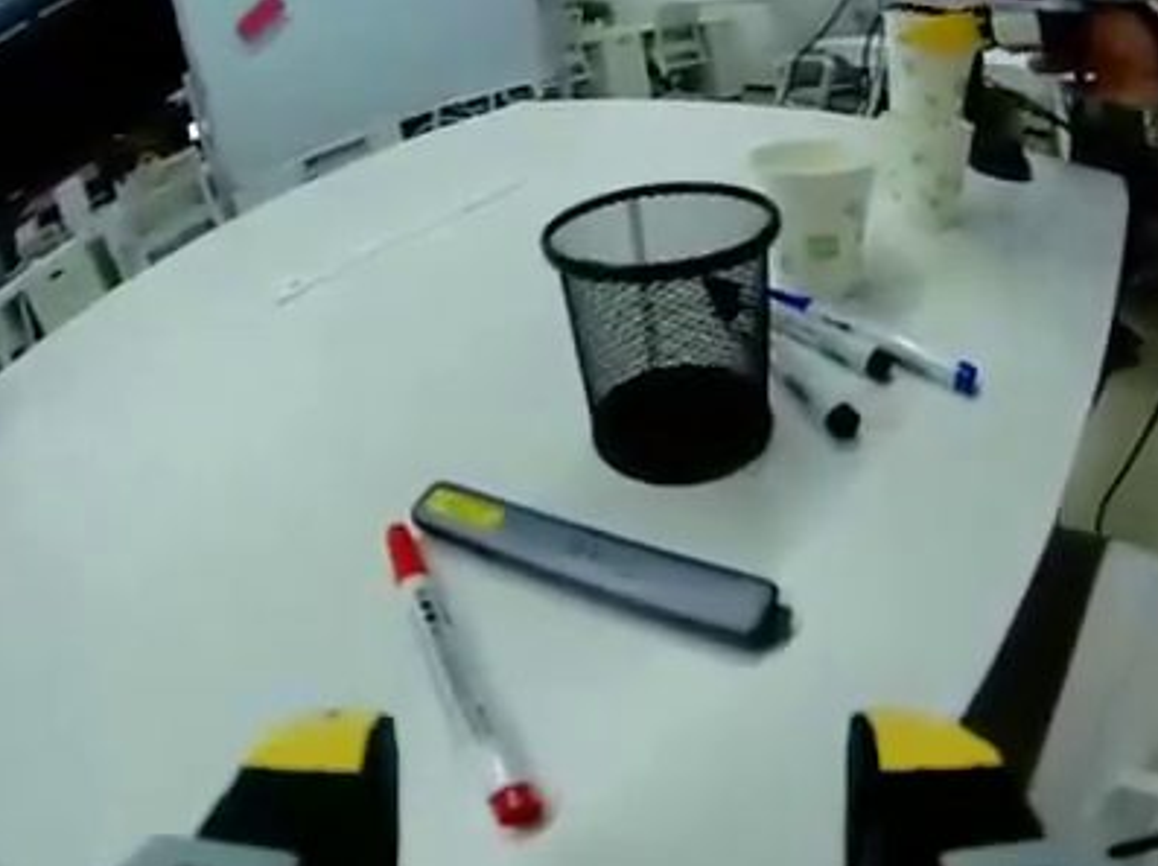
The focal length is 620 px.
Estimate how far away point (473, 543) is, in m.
0.226
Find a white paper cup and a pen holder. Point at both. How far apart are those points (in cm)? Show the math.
White paper cup: pixel (815, 182), depth ~ 29.6 cm
Pen holder: pixel (660, 266), depth ~ 18.6 cm
Difference in the image plane ~ 12.1 cm
Depth difference = 29.6 - 18.6 = 11.0 cm
Total distance = sqrt(difference in the image plane**2 + depth difference**2) = sqrt(12.1**2 + 11.0**2) = 16.4 cm
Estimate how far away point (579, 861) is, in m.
0.139
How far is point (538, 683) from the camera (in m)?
0.188
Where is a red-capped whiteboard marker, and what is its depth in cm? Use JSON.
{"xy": [517, 806], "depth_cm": 14.5}
